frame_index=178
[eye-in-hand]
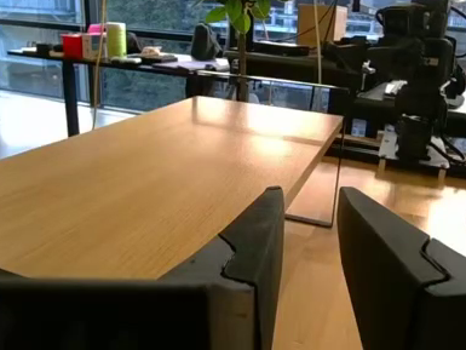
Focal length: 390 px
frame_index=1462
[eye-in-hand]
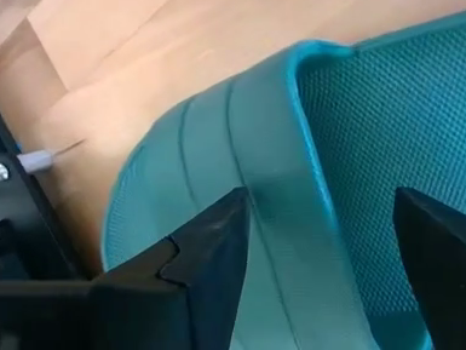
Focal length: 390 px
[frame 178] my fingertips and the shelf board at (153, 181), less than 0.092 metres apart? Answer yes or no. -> no
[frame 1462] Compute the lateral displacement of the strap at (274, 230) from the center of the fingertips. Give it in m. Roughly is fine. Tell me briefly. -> 0.01 metres to the left or so.
